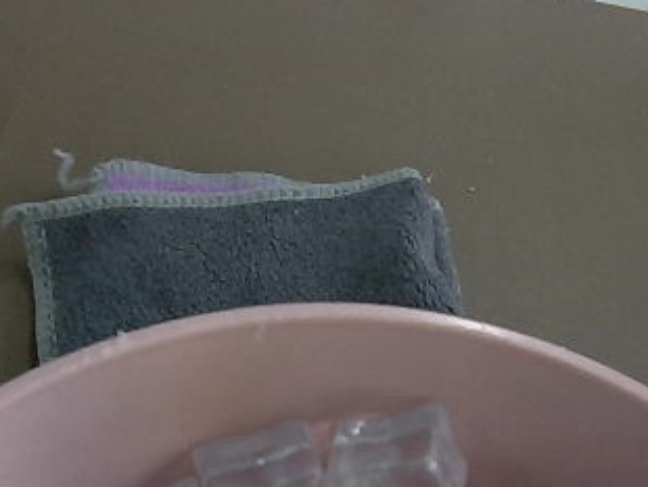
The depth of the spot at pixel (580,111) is 37 centimetres.
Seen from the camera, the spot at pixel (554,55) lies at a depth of 39 centimetres.
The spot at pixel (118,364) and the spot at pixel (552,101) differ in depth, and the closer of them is the spot at pixel (118,364).
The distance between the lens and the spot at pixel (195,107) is 35 centimetres.
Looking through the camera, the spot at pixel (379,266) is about 29 centimetres away.
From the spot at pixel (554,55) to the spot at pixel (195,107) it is 15 centimetres.
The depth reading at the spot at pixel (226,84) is 36 centimetres.
